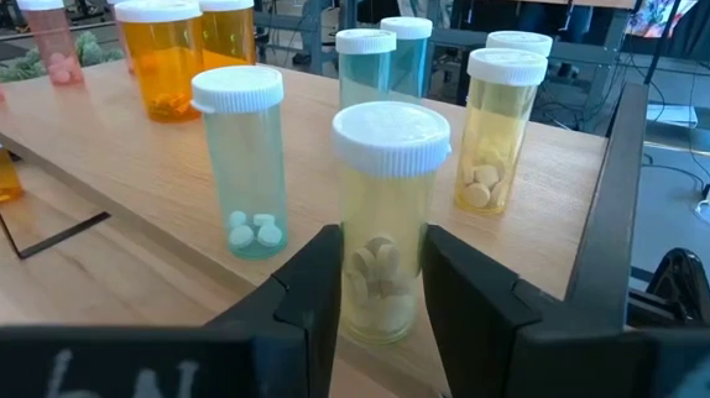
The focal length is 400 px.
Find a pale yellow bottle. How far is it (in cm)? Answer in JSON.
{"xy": [505, 69], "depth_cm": 14.1}
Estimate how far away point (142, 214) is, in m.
0.163
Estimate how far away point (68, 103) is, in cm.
27.8
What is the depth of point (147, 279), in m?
0.329
